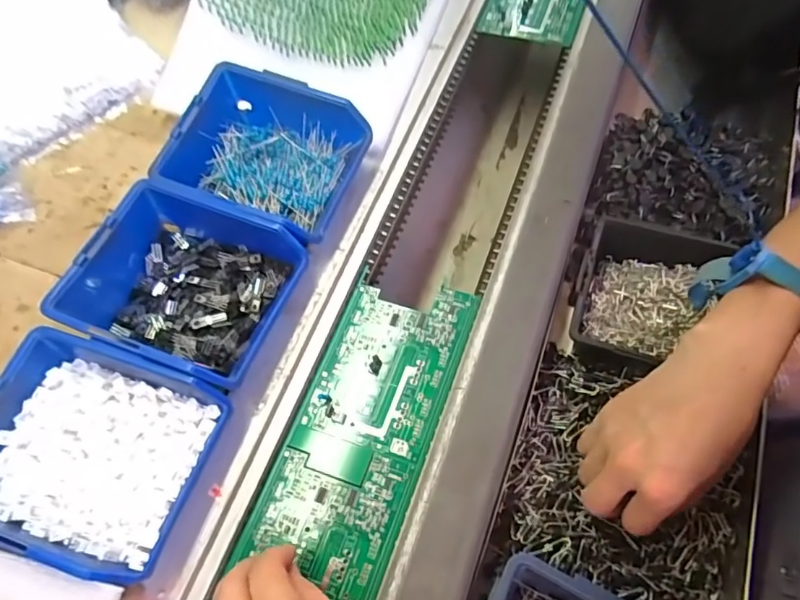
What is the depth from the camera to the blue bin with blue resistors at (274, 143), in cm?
40.5
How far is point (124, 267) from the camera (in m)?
0.338
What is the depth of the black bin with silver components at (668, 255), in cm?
39.4
